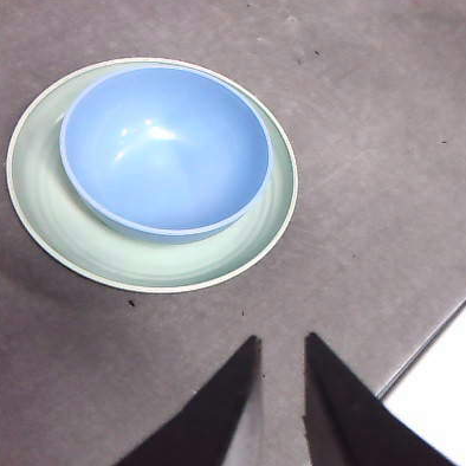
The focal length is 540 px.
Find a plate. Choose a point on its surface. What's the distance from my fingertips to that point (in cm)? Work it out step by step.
Where the fingertips would meet: pixel (288, 350), depth ≈ 12.3 cm
Plate: pixel (264, 214), depth ≈ 39.8 cm
Forward = object depth - fingertip depth = 39.8 - 12.3 = 27.5 cm
Right of the fingertips ≈ -1.6 cm
Down from the fingertips ≈ -3.5 cm
Distance = √(forward² + right² + down²) = √(27.5² + (-1.6)² + (-3.5)²) = 27.8 cm
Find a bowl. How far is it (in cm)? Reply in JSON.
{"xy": [166, 148], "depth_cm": 41.3}
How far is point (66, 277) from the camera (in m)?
0.355
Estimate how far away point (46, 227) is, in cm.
35.2
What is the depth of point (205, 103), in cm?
41.2
